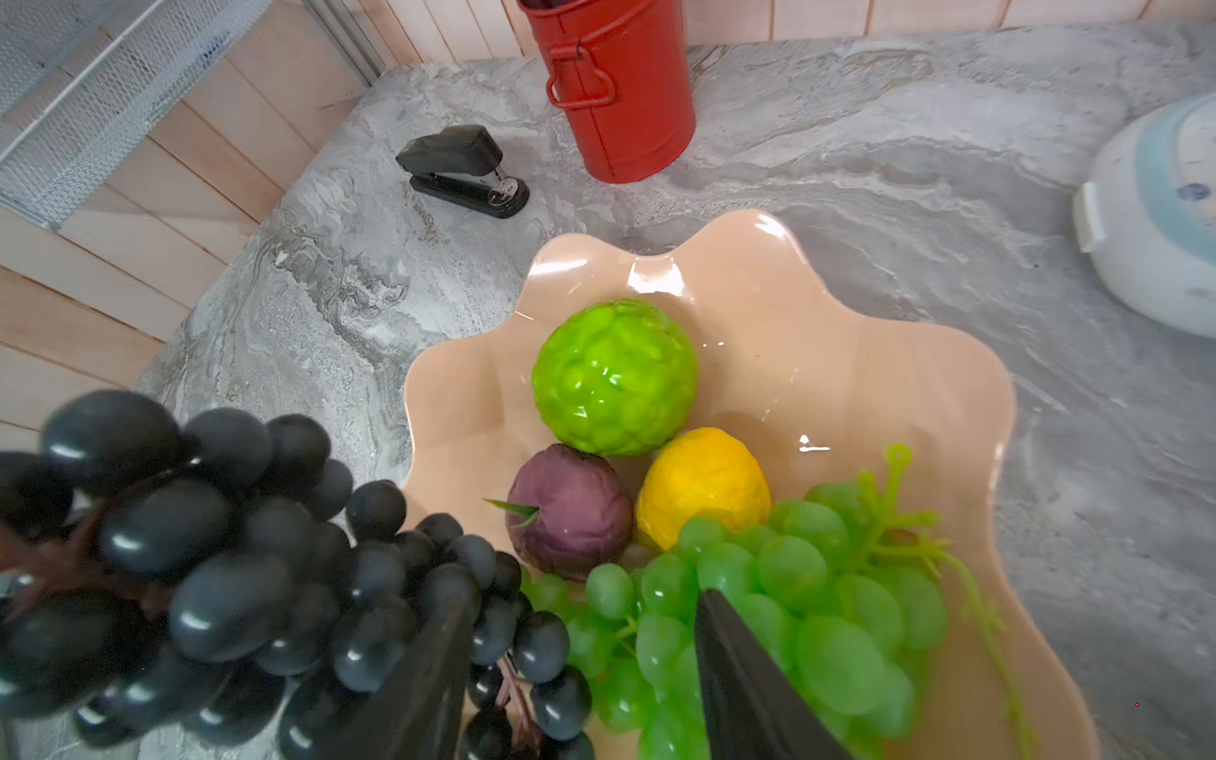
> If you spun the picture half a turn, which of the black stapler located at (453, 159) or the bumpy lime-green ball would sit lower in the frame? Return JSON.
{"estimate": "the black stapler"}
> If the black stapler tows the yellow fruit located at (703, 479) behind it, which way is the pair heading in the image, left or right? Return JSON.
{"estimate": "left"}
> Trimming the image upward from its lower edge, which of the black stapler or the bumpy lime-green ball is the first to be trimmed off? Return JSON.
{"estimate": "the bumpy lime-green ball"}
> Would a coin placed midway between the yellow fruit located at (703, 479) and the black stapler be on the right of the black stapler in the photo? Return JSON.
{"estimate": "yes"}
